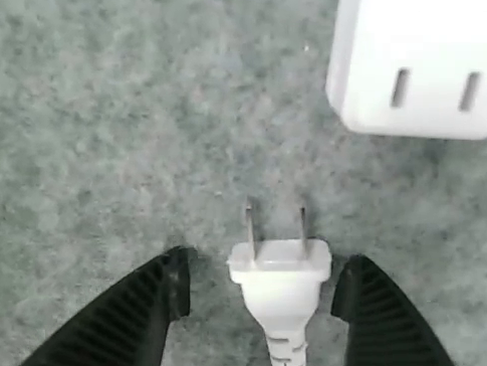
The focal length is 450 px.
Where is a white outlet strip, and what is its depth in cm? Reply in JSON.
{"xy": [436, 26], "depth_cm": 8.1}
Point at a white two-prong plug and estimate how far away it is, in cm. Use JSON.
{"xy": [279, 273], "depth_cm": 12.3}
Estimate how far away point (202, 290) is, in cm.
13.6
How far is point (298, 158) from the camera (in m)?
0.12
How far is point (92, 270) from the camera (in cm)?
13.4
